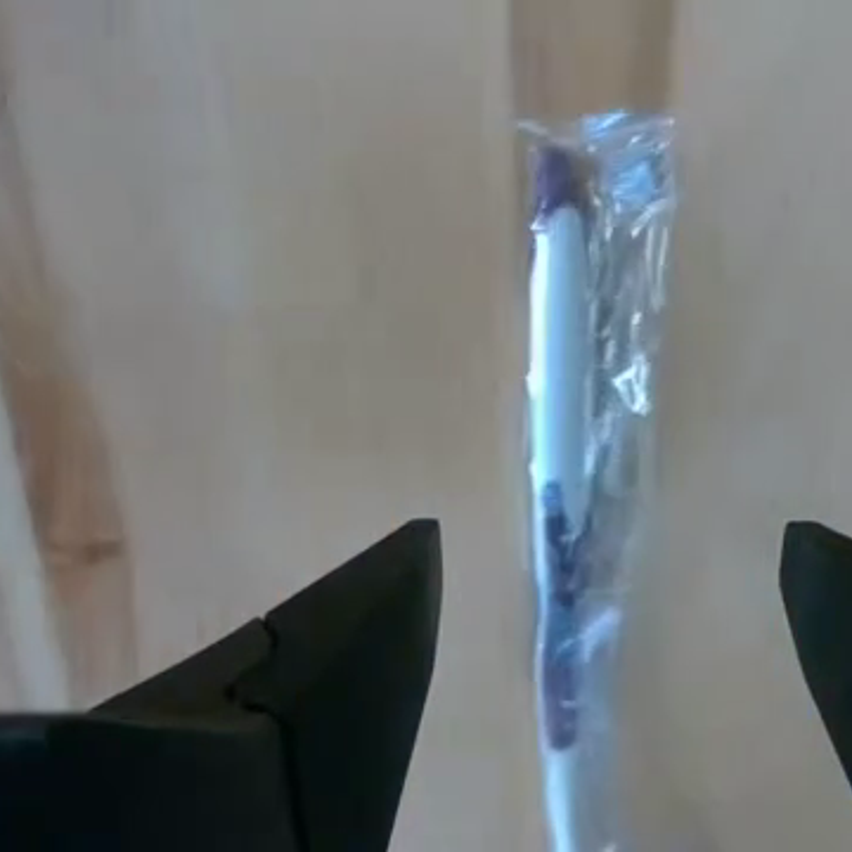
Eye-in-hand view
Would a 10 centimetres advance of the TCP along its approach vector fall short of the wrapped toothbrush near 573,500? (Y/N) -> N
